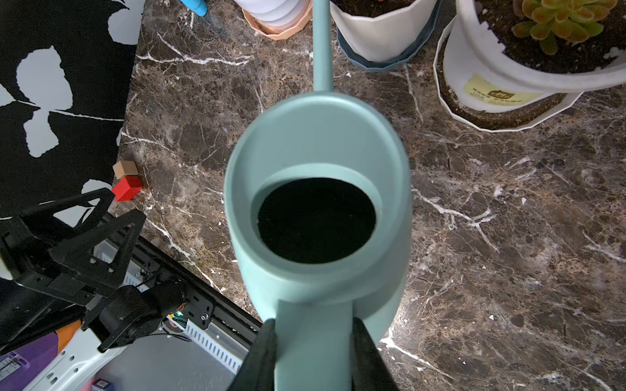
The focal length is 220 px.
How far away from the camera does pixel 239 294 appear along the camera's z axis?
0.444 m

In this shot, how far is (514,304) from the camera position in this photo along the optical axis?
30.1 centimetres

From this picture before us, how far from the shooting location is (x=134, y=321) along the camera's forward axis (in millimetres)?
360

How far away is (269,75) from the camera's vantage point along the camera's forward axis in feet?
1.242

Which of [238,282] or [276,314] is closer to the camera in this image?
[276,314]

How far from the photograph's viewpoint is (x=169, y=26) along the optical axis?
1.418 ft

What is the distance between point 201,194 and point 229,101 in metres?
0.182

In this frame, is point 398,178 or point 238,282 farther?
point 238,282

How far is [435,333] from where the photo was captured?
1.104 ft

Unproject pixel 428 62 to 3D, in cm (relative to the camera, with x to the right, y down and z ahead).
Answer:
(16.4, -18.0, 30.4)

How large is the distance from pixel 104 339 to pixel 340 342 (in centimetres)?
46.7

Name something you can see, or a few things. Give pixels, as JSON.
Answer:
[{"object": "can", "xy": [318, 135]}]

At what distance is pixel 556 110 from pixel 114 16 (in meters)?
0.766

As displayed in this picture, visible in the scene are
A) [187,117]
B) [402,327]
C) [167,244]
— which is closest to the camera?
[402,327]

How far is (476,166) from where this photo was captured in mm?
299

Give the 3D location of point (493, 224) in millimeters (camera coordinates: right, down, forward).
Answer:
(251, 29, 300)

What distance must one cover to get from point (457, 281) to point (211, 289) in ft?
1.495

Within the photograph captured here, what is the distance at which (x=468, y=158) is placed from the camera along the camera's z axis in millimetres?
301
